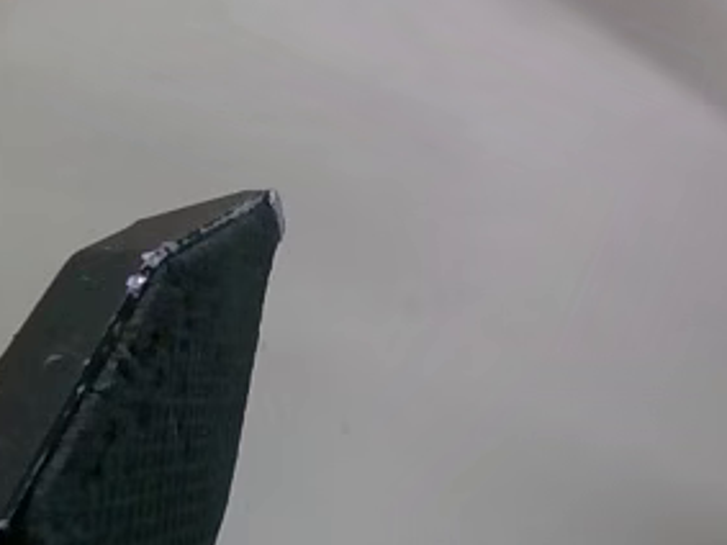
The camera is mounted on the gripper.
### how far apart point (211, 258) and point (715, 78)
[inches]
approximately 11.1 in

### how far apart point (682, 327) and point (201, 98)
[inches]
approximately 5.1 in

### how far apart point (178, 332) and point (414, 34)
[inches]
approximately 8.0 in

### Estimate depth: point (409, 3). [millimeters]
approximately 275 mm

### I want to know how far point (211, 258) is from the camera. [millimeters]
approximately 85 mm

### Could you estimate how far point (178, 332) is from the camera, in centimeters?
approximately 8.0 cm

